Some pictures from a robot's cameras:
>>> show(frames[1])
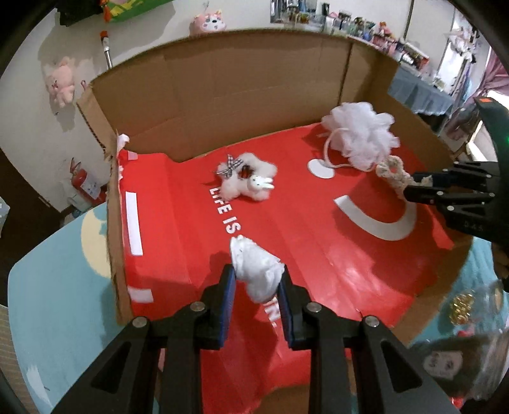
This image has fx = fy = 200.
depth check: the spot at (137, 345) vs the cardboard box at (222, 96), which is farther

The cardboard box at (222, 96)

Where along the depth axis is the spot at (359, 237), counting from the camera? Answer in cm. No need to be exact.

17cm

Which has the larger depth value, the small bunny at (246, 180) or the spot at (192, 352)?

The small bunny at (246, 180)

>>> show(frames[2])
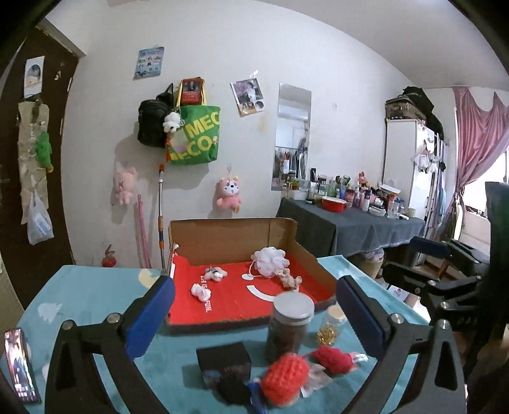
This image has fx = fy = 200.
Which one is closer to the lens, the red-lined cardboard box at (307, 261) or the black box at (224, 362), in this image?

The black box

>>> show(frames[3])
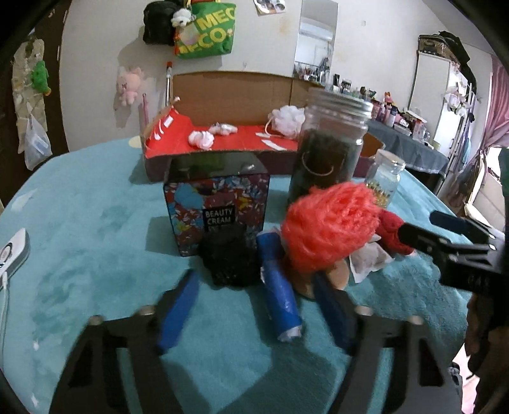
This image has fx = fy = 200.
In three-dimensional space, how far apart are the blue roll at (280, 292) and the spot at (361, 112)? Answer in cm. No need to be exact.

14cm

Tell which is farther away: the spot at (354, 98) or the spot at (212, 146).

The spot at (212, 146)

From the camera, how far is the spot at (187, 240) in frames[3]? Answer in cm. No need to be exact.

14cm

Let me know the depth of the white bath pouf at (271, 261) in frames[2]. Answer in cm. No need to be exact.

52cm

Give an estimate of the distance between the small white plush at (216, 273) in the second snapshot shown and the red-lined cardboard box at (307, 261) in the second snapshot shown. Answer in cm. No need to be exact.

24cm

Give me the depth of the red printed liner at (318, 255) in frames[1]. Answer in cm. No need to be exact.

16cm

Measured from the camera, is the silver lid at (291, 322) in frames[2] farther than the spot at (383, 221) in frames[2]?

No

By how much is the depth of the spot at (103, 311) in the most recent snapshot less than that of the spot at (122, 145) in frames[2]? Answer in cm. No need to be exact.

98cm

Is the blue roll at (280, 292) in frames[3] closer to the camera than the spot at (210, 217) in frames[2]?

Yes

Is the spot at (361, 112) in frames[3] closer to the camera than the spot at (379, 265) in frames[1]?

Yes

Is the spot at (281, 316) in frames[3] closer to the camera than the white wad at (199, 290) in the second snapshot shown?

Yes

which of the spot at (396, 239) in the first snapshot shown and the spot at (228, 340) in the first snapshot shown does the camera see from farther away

The spot at (396, 239) in the first snapshot shown

